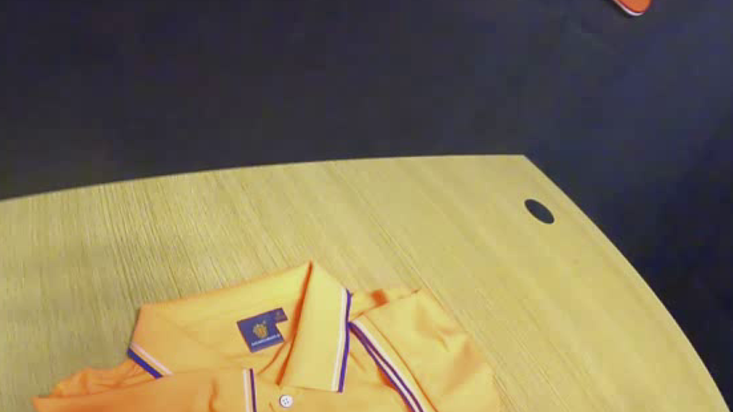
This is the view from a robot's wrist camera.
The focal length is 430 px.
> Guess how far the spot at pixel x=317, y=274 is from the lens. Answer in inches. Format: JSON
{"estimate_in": 13.9}
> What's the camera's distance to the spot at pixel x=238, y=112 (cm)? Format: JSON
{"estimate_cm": 38.5}
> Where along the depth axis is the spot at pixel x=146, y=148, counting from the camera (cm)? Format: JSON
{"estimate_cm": 35.6}
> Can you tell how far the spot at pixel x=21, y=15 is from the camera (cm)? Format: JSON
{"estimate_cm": 19.4}
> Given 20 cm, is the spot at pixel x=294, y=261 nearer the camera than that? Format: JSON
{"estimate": false}
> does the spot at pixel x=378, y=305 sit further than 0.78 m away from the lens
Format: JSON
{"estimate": false}
